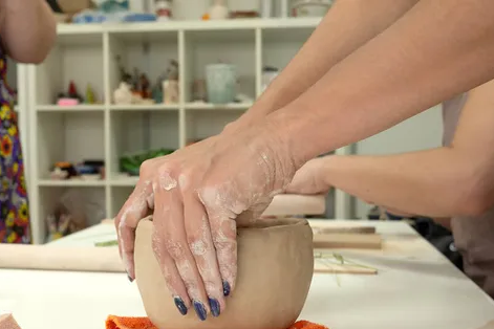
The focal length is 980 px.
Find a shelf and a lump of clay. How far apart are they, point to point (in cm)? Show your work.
Shelf: at (137, 122), depth ≈ 390.6 cm
Lump of clay: at (252, 292), depth ≈ 98.3 cm
Offset in the image plane ≈ 53.5 cm
Depth offset = 390.6 - 98.3 = 292.3 cm
Straight-line distance = √(offset in the image plane² + depth offset²) = √(53.5² + 292.3²) = 297.2 cm
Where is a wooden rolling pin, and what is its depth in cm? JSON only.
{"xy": [48, 258], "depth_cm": 136.8}
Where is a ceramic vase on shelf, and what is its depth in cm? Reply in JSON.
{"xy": [221, 83], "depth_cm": 342.6}
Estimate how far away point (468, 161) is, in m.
1.493
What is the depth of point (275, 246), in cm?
98.7
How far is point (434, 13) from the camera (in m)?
0.925
